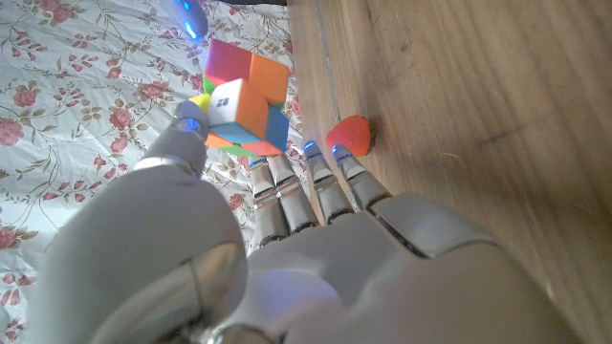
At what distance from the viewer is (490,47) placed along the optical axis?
107mm

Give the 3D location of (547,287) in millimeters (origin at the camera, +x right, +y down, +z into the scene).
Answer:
(105, 43, 92)

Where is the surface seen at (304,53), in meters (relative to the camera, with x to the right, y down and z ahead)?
(0.008, -0.261, 0.495)

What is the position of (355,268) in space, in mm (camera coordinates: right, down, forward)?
(15, 24, 60)

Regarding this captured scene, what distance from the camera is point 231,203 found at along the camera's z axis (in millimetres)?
518

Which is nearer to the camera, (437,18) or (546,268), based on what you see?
(546,268)

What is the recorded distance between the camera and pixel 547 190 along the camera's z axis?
89 millimetres

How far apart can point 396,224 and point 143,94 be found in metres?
0.682

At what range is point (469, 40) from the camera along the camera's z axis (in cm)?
11.7

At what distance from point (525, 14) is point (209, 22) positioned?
0.773 metres

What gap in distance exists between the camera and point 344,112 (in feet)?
0.957

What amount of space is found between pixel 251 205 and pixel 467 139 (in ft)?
1.518

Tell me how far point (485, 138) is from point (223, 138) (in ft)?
0.469

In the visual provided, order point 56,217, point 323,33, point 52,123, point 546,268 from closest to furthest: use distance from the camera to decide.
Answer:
point 546,268, point 323,33, point 56,217, point 52,123

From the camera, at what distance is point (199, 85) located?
58.6 centimetres

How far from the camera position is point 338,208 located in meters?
0.106

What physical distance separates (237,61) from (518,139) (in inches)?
5.72

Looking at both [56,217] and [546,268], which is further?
[56,217]

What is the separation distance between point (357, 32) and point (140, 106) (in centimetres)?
55.6

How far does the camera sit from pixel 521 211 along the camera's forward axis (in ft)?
0.324

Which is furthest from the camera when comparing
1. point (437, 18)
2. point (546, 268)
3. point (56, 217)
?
point (56, 217)

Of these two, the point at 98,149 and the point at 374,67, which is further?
the point at 98,149

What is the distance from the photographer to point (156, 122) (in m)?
0.533
